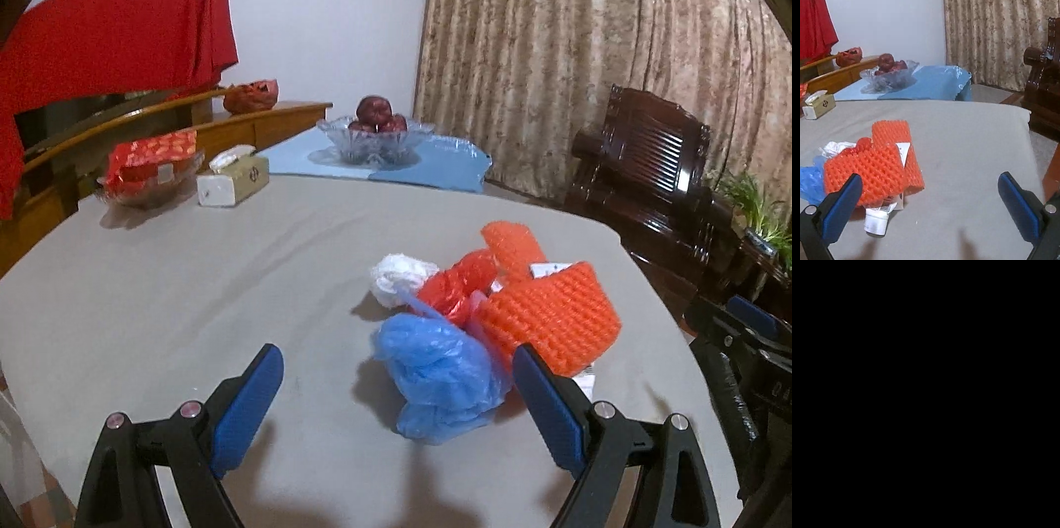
Has the orange netting located at (872, 171) got more than 10cm of space between it and the camera? Return a boolean. true
Give me the difference in range between point (978, 80) and the small white tube located at (876, 221), the first being farther. Give it in cm. Use a full sentence. Subtracting the depth of the small white tube located at (876, 221) from that of point (978, 80) gives 208cm.
For this photo, is point (936, 150) or point (812, 134) closer to the camera? Use a full sentence. Of point (936, 150) and point (812, 134), the lower depth value goes to point (936, 150).
Compute the depth of point (1055, 145) in camera coordinates. Give it in cm. Use a full sentence. From where the picture was taken, point (1055, 145) is about 98cm away.
